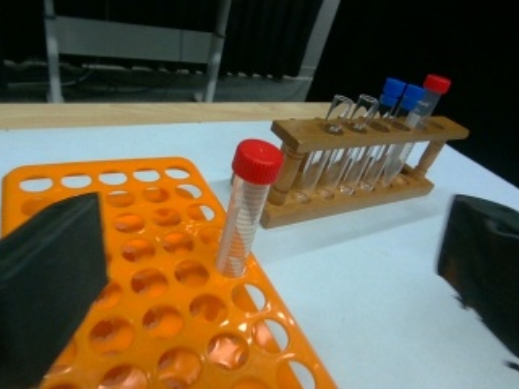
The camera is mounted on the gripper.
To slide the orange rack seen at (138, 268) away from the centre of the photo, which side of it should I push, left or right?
Right
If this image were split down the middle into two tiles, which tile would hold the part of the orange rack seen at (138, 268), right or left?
Left
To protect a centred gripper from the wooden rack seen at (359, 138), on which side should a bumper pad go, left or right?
Right
